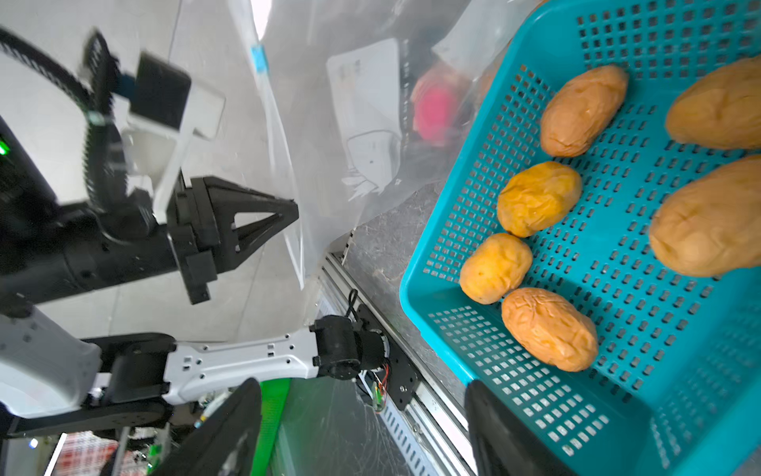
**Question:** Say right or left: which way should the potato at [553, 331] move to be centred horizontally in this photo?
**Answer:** Left.

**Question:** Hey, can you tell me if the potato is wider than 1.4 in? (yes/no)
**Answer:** Yes.

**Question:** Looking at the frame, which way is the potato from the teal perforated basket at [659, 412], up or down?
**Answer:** Up.

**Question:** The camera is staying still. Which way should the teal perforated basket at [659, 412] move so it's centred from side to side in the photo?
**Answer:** Left.

